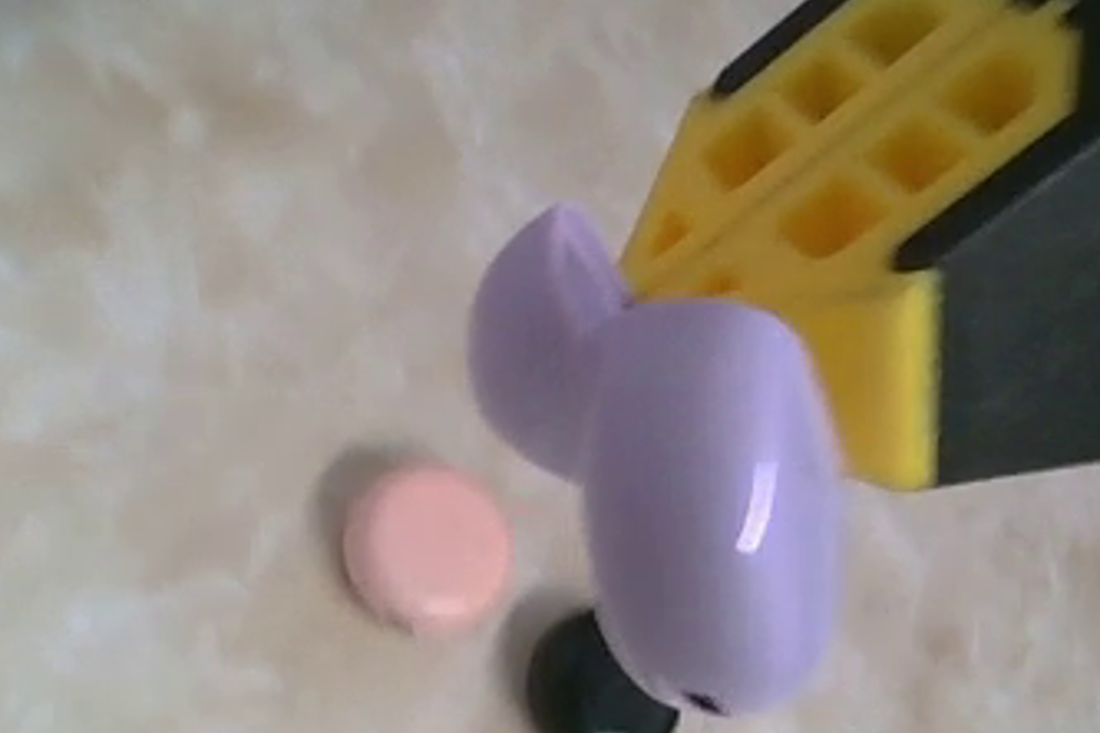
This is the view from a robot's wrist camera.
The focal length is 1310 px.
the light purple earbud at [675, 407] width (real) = 2.4 centimetres
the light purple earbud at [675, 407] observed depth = 11.8 centimetres
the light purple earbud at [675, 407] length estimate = 5.5 centimetres
